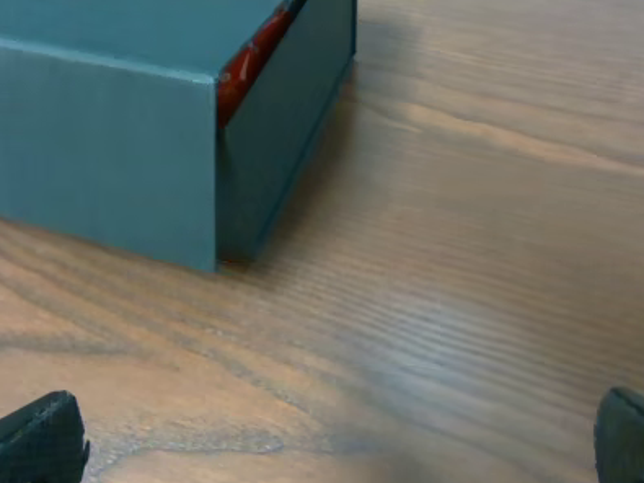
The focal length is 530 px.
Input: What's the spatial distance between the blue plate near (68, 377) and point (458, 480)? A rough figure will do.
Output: I don't see the blue plate anywhere in the frame.
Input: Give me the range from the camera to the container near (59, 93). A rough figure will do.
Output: Close to 19cm.
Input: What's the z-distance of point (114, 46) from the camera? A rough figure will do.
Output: That's 19cm.
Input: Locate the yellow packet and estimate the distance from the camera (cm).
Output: I can't answer that: there isn't a yellow packet in the photo.
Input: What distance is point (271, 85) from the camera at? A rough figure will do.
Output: Somewhere near 22cm.
